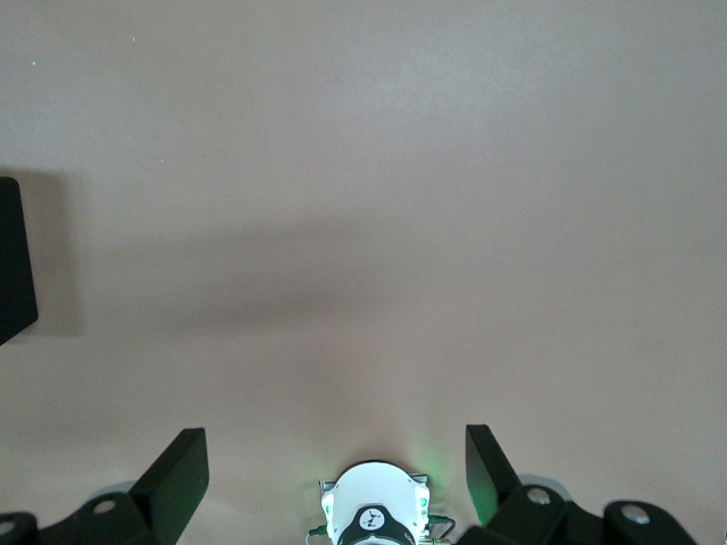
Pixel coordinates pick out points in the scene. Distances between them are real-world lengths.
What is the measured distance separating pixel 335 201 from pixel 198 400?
40.1 centimetres

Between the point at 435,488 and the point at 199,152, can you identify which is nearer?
the point at 199,152

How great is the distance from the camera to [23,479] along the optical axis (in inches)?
30.43

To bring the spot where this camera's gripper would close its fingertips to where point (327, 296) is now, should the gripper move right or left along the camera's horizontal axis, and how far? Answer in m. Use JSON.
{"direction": "left", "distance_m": 0.048}

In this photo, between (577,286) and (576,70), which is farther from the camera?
(577,286)

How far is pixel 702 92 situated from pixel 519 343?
0.422m

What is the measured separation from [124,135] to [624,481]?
975 mm

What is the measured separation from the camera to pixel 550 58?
57.3cm

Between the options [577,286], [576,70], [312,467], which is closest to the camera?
[576,70]

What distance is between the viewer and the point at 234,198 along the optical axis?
629mm

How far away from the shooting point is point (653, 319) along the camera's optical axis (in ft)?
2.210

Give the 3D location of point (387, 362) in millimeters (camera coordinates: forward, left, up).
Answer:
(700, -34, -141)

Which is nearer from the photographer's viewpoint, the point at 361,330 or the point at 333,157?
the point at 333,157

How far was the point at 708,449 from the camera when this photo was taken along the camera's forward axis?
29.05 inches

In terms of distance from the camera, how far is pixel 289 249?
0.649 metres

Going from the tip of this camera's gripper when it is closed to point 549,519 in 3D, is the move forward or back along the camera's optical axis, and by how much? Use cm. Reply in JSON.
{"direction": "back", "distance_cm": 6.8}

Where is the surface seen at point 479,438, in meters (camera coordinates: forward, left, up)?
(0.136, -0.035, -0.051)

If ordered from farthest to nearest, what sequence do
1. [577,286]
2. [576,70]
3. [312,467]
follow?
[312,467]
[577,286]
[576,70]

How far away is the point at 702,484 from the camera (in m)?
0.759

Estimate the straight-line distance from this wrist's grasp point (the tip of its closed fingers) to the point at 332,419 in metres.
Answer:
0.598

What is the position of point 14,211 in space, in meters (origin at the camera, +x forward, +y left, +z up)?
(0.616, 0.499, 0.089)

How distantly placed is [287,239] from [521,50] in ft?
1.333

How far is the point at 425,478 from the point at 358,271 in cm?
38.9

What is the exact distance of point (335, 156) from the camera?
0.611 metres

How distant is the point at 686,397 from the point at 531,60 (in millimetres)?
589

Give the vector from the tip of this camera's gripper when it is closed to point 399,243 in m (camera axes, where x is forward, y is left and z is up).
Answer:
(0.481, -0.059, 0.105)

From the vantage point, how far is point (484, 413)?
72.5 cm
